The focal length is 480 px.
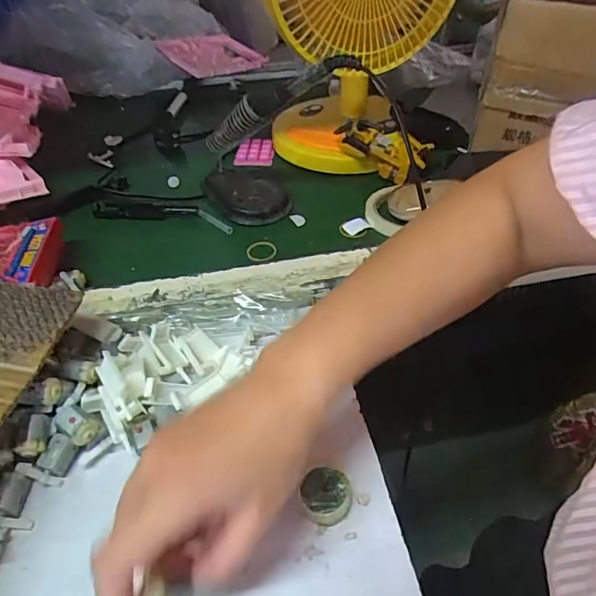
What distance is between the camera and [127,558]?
21.6 cm

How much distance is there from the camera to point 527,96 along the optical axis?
537 millimetres

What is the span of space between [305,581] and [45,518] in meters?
0.176

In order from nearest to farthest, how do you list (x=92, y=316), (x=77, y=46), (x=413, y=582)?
(x=413, y=582) < (x=92, y=316) < (x=77, y=46)

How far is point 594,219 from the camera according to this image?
0.246m

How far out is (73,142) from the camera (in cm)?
68.7

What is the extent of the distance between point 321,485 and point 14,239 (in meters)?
0.361

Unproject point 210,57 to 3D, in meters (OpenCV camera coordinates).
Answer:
(-0.155, -0.424, 0.853)

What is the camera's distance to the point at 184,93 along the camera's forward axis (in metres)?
0.796

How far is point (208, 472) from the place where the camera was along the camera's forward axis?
9.12 inches

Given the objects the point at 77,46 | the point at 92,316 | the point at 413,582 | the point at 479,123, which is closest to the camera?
the point at 413,582

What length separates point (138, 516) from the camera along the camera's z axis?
0.221 metres

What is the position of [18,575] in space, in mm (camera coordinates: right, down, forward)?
(-172, 171, 298)

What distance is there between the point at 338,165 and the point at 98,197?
0.962 feet

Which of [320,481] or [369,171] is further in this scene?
[369,171]

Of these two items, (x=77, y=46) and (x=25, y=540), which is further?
(x=77, y=46)

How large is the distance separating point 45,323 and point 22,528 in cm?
13.8

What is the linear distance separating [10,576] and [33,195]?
1.293 feet

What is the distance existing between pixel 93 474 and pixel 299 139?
464 millimetres

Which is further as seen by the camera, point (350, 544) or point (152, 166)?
point (152, 166)

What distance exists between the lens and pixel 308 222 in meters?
0.544

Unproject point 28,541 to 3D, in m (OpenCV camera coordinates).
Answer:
(-0.172, 0.156, 0.310)

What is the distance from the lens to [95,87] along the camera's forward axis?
780 mm
